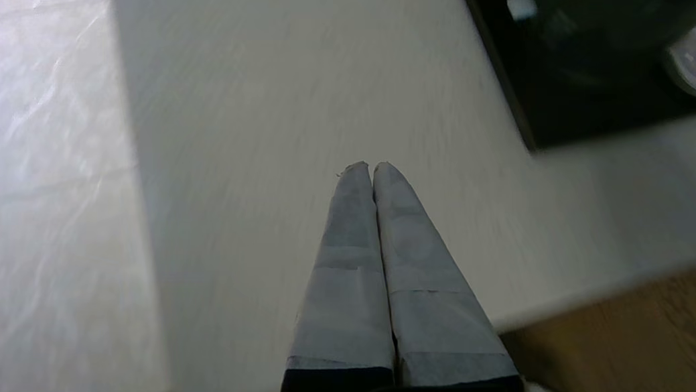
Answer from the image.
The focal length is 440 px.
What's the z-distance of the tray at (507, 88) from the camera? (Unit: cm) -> 38 cm
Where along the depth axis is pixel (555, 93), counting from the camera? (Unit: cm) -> 37 cm
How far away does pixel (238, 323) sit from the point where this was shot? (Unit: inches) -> 12 in
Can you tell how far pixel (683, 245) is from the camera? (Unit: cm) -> 36 cm
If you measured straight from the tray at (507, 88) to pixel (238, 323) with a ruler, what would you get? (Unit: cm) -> 29 cm
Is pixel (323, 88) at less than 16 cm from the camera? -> no
